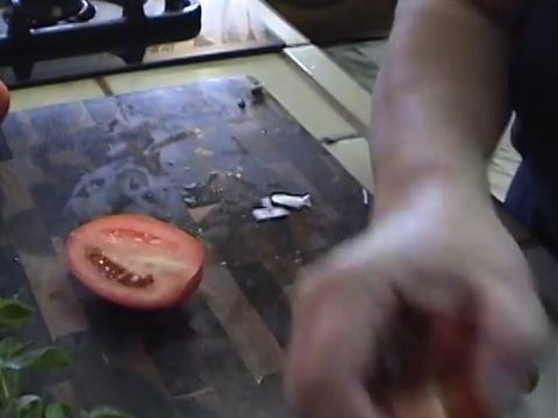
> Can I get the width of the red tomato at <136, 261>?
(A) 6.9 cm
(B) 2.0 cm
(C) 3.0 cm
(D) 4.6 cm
D
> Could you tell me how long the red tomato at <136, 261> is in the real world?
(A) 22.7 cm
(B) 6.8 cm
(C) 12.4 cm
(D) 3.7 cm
B
